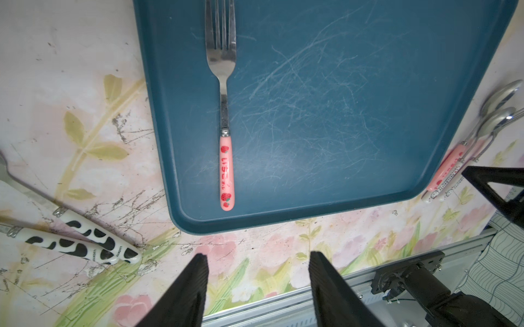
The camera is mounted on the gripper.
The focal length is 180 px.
Q: In the camera's view, shifting the gripper which way, right or left, would narrow the sideways gap to the cow-patterned fork at (124, 251)?
a. right
b. left
A: b
Q: Were the cow-patterned fork at (124, 251) exchanged with an item placed at the very middle of the picture, in which direction, right or left, would the cow-patterned fork at (124, 251) be carried?
a. left
b. right
A: b
